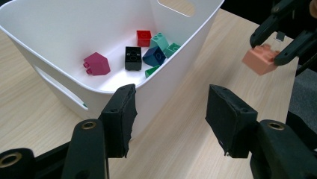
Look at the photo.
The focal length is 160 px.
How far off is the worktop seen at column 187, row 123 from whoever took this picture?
27.6 cm

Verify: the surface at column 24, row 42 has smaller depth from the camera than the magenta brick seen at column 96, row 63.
yes

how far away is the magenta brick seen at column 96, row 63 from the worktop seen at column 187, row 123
18.9 cm

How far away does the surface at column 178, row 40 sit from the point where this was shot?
35.9 cm

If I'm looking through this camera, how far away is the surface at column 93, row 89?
10.4 cm

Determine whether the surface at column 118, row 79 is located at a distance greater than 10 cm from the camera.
yes

